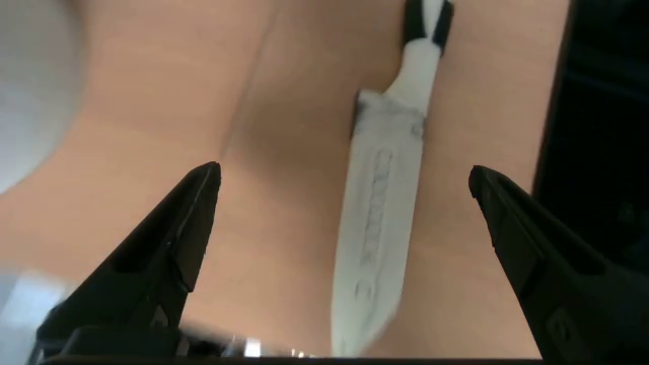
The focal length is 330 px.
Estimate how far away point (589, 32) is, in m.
0.232
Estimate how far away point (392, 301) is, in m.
0.191
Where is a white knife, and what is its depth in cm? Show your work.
Position in the image: (392, 111)
Edges: (348, 170), (417, 183)
Size in pixels = sqrt((417 - 348)**2 + (183 - 170)**2) = 70 px
Physical size ~ 4.3 cm
Depth = focal length * physical size / size in pixels = 330 * 4.3 / 70 = 20.3 cm
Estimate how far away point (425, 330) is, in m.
0.191
